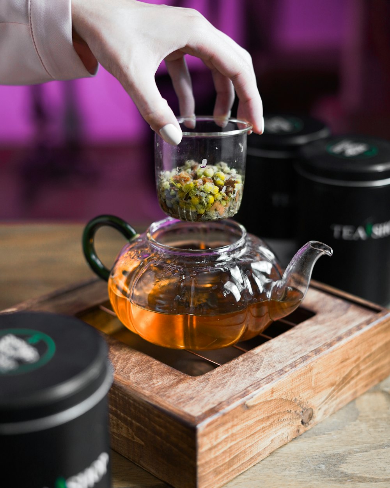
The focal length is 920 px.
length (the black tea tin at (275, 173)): 5 inches
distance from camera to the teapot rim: 27 inches
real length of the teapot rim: 3 inches
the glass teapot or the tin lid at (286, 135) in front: the glass teapot
